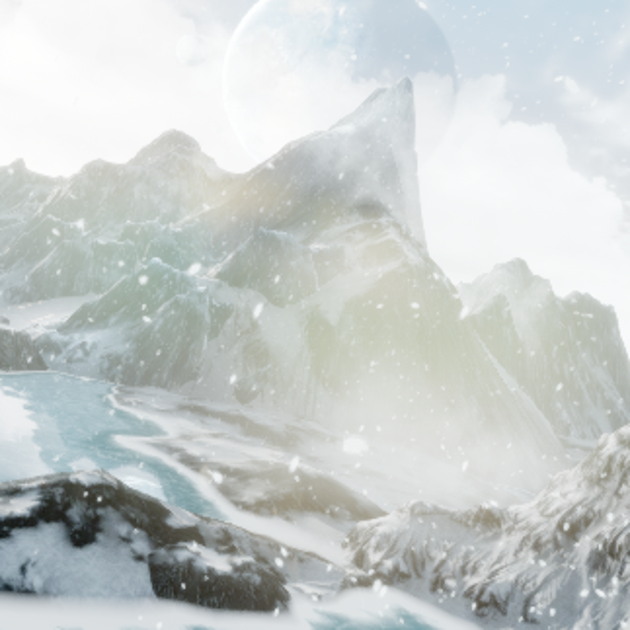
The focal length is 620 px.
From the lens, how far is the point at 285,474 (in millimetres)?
15603

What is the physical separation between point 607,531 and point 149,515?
26.8 feet

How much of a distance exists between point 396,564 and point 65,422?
10.9 m

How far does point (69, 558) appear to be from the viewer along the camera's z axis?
26.5 ft

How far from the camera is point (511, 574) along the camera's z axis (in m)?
11.9

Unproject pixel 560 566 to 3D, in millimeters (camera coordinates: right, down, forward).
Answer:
(4296, 4329, 12016)

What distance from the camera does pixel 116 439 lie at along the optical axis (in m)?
16.8

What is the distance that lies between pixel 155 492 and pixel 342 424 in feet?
58.3

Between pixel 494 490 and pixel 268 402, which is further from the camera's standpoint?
pixel 268 402

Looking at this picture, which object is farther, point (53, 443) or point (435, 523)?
point (53, 443)

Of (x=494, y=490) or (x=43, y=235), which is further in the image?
(x=43, y=235)

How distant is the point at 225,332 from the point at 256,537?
22.7 m

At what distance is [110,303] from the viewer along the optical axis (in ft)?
102

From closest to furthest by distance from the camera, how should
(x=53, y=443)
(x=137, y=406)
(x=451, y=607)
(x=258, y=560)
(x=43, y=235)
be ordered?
(x=258, y=560) < (x=451, y=607) < (x=53, y=443) < (x=137, y=406) < (x=43, y=235)

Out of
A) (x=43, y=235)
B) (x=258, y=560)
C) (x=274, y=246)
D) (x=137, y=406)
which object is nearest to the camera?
(x=258, y=560)

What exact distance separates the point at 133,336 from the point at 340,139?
125ft

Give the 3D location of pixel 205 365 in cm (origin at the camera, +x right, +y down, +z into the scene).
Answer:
(-549, 234, 3131)

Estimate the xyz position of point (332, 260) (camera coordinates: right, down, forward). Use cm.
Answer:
(107, -382, 4158)

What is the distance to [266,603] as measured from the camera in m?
9.07

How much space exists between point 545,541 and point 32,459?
10.4 metres

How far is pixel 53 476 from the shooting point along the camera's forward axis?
31.0 feet

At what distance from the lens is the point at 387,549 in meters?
12.3

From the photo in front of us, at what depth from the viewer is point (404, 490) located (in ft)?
69.5
